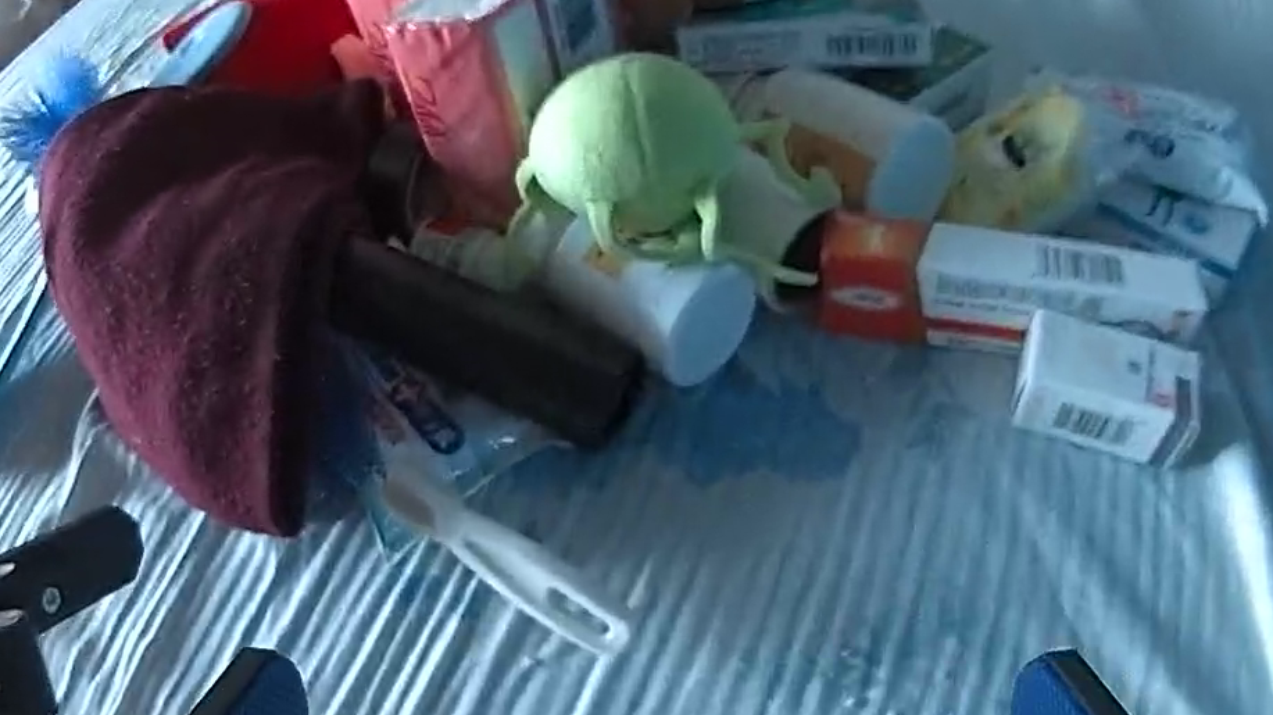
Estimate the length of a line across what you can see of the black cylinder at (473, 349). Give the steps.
Physical size ≈ 3.4 cm
Edge pixels: (456, 386), (502, 292)
Size in pixels = √((502 - 456)² + (386 - 292)²) = 105 px
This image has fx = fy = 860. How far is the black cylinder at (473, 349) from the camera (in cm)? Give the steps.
Depth = focal length · physical size / size in pixels = 860 · 3.4 / 105 = 27.8 cm
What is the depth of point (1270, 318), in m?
0.276
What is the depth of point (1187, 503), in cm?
24.4
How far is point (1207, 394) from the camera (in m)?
0.257
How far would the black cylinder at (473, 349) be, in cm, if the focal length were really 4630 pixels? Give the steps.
Depth = focal length · physical size / size in pixels = 4630 · 3.4 / 105 = 149.9 cm
